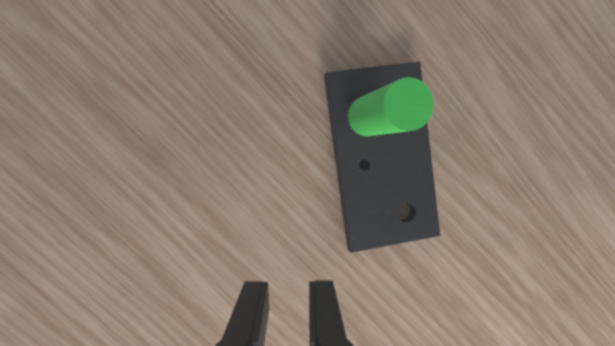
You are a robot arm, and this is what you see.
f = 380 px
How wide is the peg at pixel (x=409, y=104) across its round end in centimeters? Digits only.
2.3
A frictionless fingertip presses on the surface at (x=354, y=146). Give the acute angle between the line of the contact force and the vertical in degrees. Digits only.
0
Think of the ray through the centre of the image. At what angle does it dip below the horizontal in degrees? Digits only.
80
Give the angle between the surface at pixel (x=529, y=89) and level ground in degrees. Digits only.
0
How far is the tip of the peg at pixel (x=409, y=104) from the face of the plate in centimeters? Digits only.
5.8
